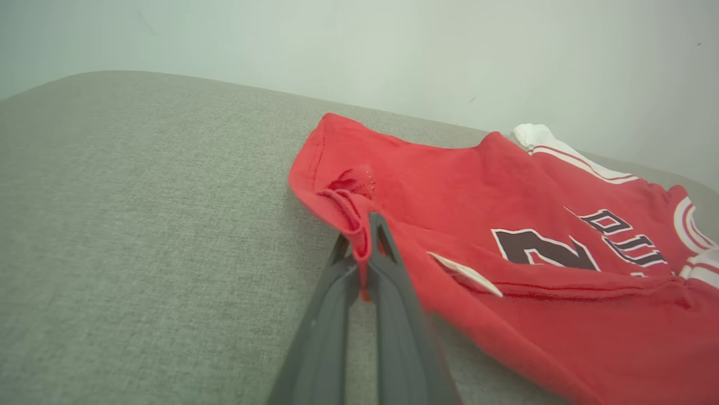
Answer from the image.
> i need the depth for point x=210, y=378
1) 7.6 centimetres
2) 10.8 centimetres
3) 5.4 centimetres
2
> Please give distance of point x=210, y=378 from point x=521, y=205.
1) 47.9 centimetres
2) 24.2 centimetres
2
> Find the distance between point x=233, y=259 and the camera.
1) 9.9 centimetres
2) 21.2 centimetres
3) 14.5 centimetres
3
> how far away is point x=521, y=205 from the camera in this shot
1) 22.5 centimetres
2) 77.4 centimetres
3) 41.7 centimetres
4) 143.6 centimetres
1
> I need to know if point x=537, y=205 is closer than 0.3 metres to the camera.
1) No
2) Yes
2
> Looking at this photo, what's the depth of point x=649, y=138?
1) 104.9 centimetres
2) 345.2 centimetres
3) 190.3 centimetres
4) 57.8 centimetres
4
